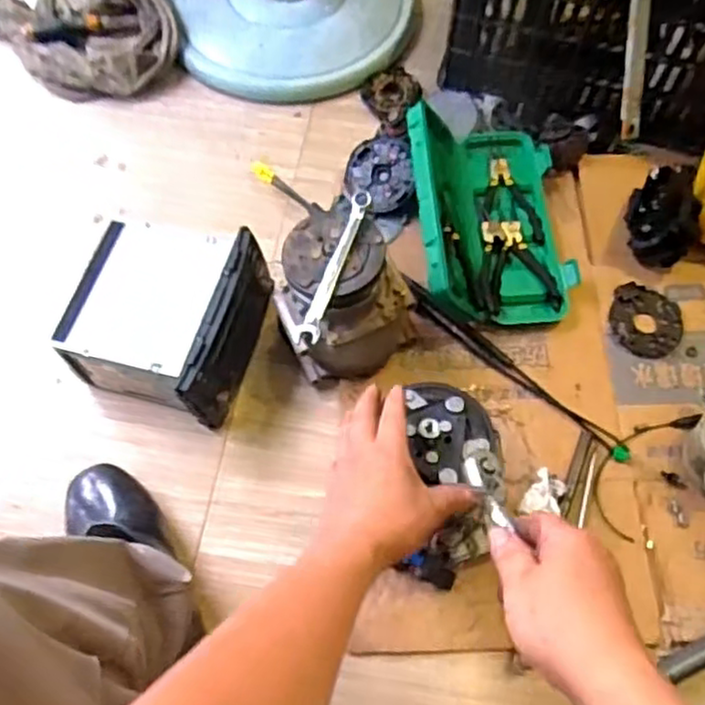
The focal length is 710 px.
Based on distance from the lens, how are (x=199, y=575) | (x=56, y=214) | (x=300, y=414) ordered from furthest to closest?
1. (x=56, y=214)
2. (x=300, y=414)
3. (x=199, y=575)

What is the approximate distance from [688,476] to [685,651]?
19.0 centimetres

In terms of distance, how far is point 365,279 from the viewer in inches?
27.81

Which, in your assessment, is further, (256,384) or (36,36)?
(36,36)

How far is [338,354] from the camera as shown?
2.524ft

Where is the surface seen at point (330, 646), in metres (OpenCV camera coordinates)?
(-0.013, 0.165, 0.397)

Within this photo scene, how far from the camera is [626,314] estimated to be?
0.892 meters

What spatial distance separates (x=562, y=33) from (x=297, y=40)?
389 millimetres

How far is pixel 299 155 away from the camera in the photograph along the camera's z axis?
103.3 cm

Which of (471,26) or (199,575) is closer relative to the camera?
(199,575)

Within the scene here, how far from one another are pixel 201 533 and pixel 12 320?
0.809m

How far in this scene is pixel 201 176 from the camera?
1.025 m

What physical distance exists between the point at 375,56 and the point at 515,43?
22.1cm

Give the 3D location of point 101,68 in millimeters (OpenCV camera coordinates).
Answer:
(-380, -430, 1073)

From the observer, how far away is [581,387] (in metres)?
0.866

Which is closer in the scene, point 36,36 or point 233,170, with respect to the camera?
point 233,170

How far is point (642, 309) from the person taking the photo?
896mm

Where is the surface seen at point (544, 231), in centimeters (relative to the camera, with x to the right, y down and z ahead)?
(25.5, -16.1, 93.9)

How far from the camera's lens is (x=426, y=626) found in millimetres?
742

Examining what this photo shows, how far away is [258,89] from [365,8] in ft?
0.706

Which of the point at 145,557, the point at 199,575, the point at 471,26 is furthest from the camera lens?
the point at 471,26

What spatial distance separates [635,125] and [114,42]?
835 millimetres

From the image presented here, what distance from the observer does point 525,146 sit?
3.209 ft
